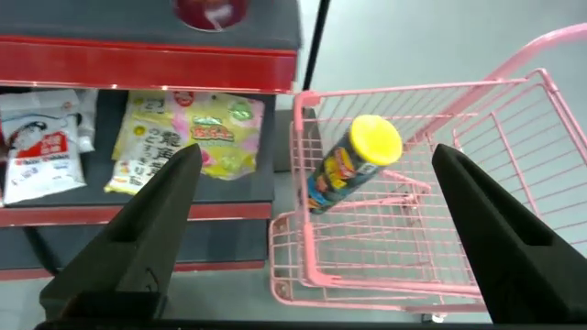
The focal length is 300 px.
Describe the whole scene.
A pink wire basket holds a dark cylindrical container with a yellow lid. To the left is a dark shelf unit with red edges, holding some colourful packets and a dark red object on a higher shelf. Black gripper fingers reach in from the bottom left and the right.
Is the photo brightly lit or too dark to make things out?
It is brightly lit, and the main objects are easy to make out.
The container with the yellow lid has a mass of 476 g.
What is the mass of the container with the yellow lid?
The container with the yellow lid has a mass of 476 g.
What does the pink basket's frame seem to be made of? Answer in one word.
Metal
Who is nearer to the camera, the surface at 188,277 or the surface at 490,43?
The surface at 188,277
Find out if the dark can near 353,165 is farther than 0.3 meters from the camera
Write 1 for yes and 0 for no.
1
